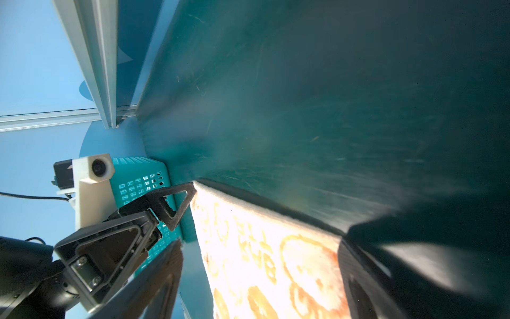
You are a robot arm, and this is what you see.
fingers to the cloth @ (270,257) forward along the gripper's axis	31 mm
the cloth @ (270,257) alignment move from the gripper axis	right by 14 mm, then down by 51 mm
